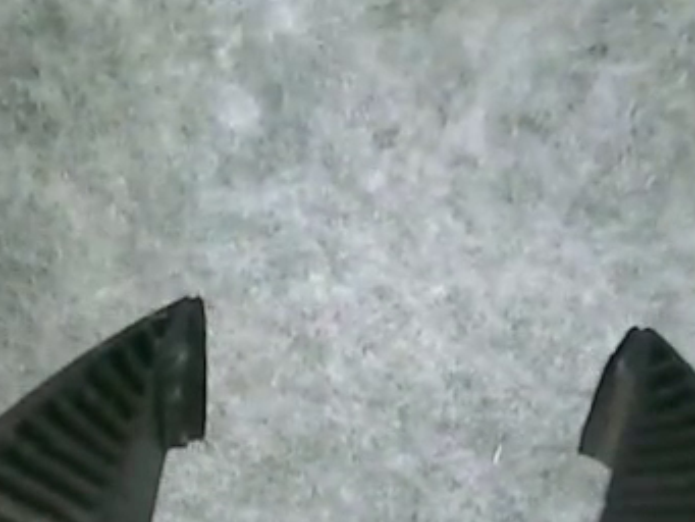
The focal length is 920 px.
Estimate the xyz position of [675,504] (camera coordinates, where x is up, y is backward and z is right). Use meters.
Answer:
(-0.024, -0.099, 0.032)

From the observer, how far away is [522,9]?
0.162 metres

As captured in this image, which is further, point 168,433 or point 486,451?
point 486,451

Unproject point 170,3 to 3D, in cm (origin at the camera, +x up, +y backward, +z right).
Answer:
(4.6, -15.8, -3.1)

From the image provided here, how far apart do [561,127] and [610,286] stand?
0.037m

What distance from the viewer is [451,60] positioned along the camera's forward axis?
0.166 metres

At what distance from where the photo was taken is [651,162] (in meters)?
0.178

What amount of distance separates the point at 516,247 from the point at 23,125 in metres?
0.099

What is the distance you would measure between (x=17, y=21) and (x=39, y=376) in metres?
0.079

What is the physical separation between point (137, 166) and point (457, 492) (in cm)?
10.5

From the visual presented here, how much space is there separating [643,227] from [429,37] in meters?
0.058

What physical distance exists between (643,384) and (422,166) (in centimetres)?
6.9

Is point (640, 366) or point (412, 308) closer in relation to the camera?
point (640, 366)

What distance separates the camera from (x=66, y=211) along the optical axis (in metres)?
0.179

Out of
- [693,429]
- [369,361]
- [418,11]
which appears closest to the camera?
[693,429]

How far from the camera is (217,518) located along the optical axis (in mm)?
222

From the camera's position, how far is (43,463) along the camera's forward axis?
0.318 feet

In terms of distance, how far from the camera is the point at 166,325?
12.2cm

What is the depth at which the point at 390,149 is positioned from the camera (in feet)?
0.574

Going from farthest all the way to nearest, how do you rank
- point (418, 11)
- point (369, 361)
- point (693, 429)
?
point (369, 361)
point (418, 11)
point (693, 429)

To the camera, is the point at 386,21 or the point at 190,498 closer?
the point at 386,21

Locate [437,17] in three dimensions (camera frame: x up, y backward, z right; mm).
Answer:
(43, -162, 16)

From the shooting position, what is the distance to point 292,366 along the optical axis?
0.655 ft
